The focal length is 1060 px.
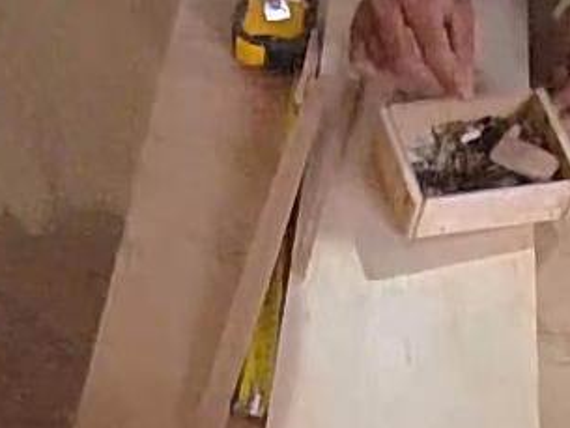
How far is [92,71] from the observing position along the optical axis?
1.83 meters

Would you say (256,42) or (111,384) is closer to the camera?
(111,384)

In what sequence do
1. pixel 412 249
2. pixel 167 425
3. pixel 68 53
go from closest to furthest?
pixel 167 425 → pixel 412 249 → pixel 68 53

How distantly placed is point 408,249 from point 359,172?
0.268 ft

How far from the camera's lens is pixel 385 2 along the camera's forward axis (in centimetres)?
85.3

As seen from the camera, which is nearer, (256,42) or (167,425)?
(167,425)

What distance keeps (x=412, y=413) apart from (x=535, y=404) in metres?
0.09

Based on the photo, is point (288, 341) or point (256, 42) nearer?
point (288, 341)

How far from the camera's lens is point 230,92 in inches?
38.17

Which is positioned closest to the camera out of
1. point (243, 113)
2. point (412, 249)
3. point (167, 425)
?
point (167, 425)

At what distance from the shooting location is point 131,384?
2.565ft

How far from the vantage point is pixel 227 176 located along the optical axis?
35.39 inches

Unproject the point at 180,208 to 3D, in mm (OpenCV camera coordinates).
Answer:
(-87, -5, 877)

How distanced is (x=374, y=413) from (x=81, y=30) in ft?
4.11

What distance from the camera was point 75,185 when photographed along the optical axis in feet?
5.45

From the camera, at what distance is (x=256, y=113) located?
945 mm

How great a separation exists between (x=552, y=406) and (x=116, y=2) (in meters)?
1.30

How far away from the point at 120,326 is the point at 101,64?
112.1 cm

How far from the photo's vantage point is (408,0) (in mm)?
851

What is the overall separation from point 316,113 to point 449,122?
4.49 inches

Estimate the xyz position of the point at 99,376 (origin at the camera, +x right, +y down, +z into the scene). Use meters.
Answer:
(-0.138, 0.121, 0.786)

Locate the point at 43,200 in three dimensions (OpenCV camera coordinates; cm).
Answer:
(-36.6, -2.0, 159.3)

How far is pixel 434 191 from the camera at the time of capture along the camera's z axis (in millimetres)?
870
